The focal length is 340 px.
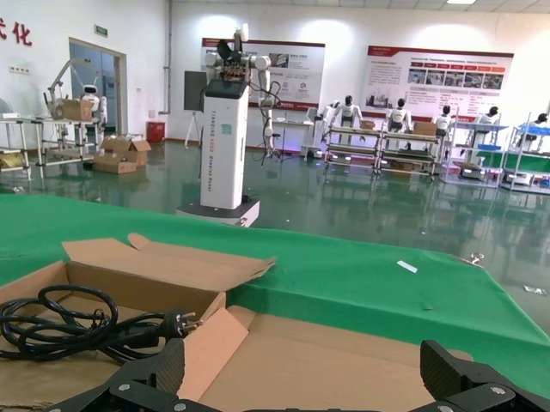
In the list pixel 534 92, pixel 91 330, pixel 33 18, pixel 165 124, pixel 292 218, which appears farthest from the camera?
pixel 165 124

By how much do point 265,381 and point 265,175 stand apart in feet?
15.424

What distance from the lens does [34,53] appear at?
179.85 inches

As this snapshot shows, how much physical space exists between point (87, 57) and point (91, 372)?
6.445 meters

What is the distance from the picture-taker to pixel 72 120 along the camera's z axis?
454.8 cm

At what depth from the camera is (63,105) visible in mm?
4601

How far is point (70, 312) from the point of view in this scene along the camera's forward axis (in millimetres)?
387

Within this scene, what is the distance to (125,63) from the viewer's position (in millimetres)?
5951

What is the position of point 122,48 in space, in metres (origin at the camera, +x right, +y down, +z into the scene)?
(-2.695, -2.790, 5.822)

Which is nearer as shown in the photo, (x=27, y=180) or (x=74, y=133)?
(x=27, y=180)

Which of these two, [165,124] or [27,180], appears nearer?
[27,180]

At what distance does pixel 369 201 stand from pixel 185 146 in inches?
162.03

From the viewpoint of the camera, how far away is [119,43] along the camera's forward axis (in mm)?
5768

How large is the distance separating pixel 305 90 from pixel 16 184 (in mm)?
4695

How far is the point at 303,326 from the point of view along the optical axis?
1.526 ft

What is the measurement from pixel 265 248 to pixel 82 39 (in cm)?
598.6

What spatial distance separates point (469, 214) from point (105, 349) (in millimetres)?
4276

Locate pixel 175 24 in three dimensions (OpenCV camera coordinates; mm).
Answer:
(-1978, -3597, 6531)

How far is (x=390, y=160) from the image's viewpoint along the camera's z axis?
18.661 ft

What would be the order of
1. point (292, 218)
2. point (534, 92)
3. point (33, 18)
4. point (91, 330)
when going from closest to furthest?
point (91, 330) < point (292, 218) < point (33, 18) < point (534, 92)

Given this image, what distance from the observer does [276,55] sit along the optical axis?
20.225 ft

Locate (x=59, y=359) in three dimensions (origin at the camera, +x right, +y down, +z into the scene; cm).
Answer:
(-23.8, 16.6, 36.5)

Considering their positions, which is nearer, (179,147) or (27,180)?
(27,180)
